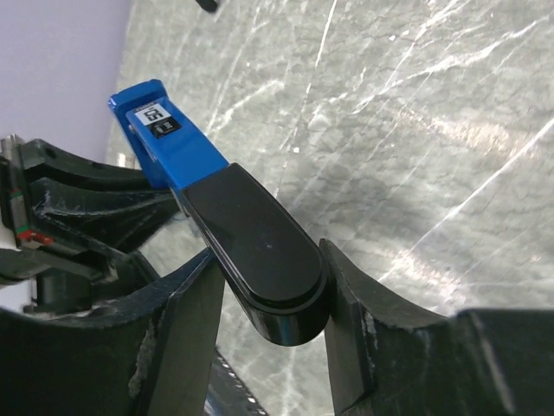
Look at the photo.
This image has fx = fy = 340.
Q: What's the z-distance of the surface at (390, 242) from the camera? Write numbers in words.
A: twenty-five centimetres
Q: If I'm looking through this camera, how far away is the surface at (395, 230)? Write numbers in words.
A: twenty-five centimetres
Q: Camera-wise, the surface at (343, 89) or the surface at (418, 109), which is closer?
A: the surface at (418, 109)
Q: Let me know the depth of the surface at (141, 173). Write numbers in words.
A: twenty-six centimetres
Q: In this picture, how far from the camera is the surface at (425, 178)? Write numbers in words.
A: twenty-four centimetres
Q: Please tell me the depth of the surface at (388, 222) as seen from the camera. Write numbers in words.
A: twenty-five centimetres
Q: How much distance lies between the surface at (425, 178) and the surface at (418, 109), point to point? Write numbers in words.
A: five centimetres
